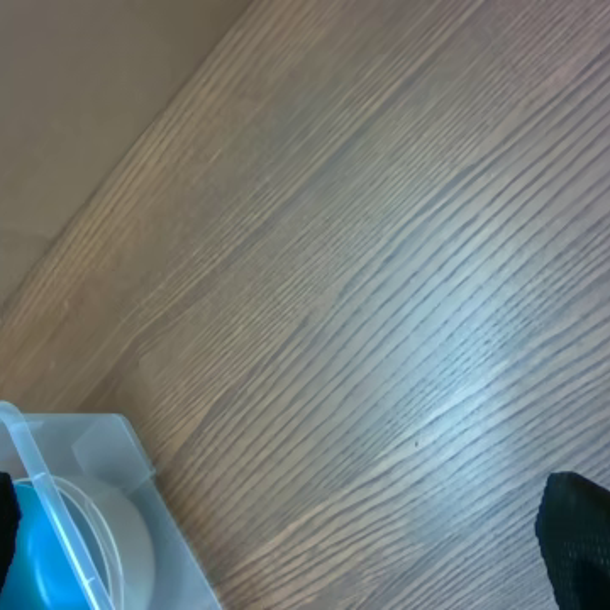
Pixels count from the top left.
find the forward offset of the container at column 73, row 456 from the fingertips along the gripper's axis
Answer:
31.4 cm
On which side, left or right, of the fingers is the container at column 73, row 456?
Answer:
left
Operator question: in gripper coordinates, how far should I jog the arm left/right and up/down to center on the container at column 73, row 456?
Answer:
17.7 cm left and 25.6 cm down
